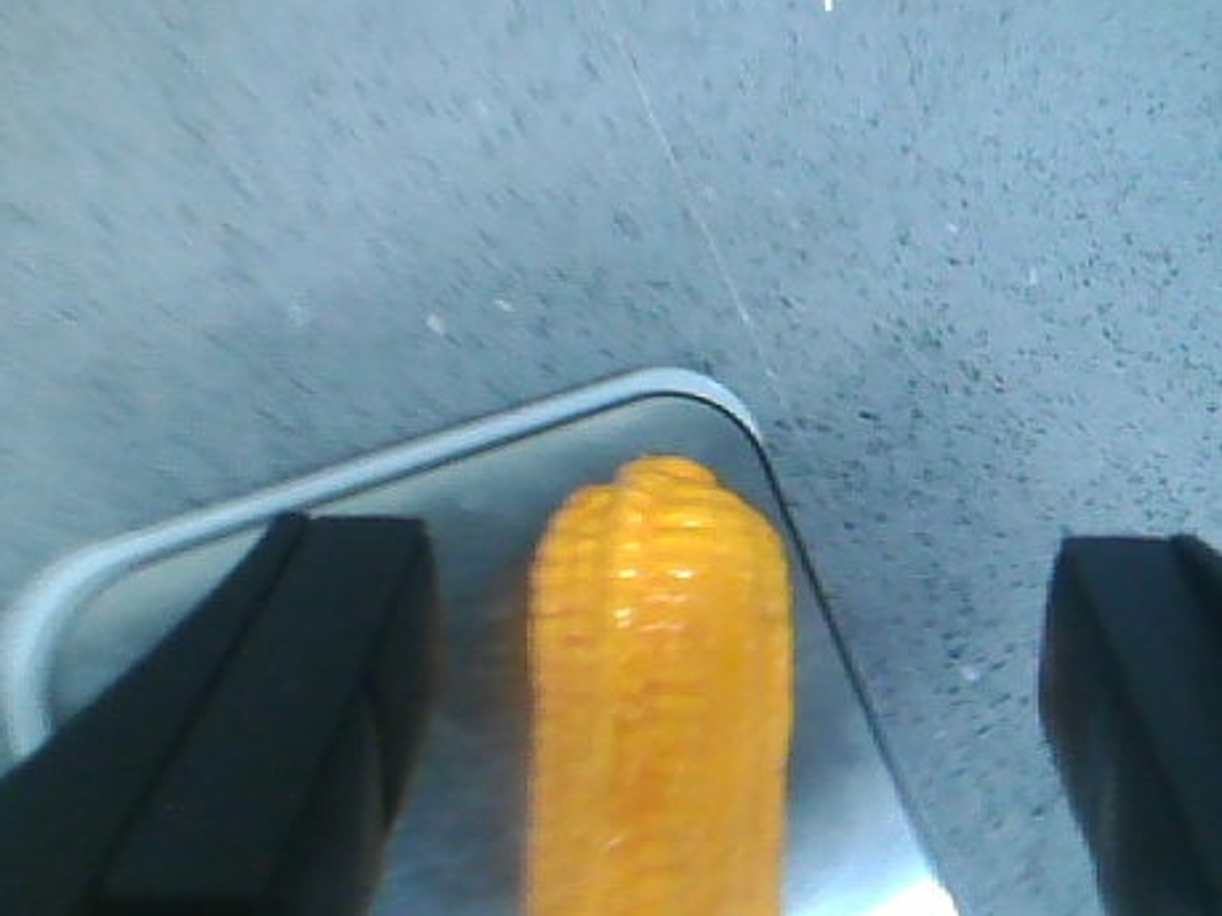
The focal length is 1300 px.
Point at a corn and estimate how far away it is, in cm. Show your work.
Location: (661, 632)
Endpoints: (534, 733), (786, 737)
Span in pixels = √((786 − 534)² + (737 − 733)²) = 252 px
Physical span ≈ 4.1 cm
Distance from the camera = focal length × physical span ÷ span in pixels = 1300 × 4.1 ÷ 252 = 21.2 cm
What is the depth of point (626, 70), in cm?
33.1
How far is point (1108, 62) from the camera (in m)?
0.37
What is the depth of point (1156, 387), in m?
0.34
